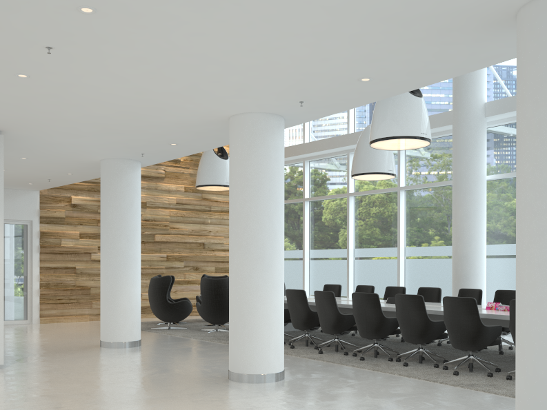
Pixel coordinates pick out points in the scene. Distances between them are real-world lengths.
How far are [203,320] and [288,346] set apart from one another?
516 cm

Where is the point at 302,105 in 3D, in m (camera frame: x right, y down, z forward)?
(0.32, -1.08, 6.82)

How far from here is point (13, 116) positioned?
7378 mm

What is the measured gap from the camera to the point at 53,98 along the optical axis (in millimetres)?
6605

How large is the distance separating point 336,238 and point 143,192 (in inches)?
202

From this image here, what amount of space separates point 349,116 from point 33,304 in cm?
888

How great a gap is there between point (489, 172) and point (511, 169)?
0.49 metres

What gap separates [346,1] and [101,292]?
7.24 m

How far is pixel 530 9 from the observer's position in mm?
4207

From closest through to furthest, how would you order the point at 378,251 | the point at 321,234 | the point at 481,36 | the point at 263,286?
the point at 481,36
the point at 263,286
the point at 378,251
the point at 321,234

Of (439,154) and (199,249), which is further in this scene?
(199,249)

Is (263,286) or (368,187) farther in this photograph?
(368,187)

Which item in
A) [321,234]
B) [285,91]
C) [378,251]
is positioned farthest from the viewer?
[321,234]

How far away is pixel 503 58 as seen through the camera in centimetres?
531

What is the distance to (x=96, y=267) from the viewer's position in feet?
49.1

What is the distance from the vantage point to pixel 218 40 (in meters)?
4.93

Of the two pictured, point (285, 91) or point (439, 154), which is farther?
point (439, 154)

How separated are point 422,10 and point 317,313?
5.88 m

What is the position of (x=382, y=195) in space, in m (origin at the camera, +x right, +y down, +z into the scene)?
(2.64, -0.23, 14.89)

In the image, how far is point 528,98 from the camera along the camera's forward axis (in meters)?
4.16

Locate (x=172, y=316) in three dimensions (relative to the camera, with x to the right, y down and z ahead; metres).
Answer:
(-2.09, 2.32, 12.56)

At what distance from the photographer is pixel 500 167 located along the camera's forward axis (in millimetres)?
12519

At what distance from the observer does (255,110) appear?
23.2 ft
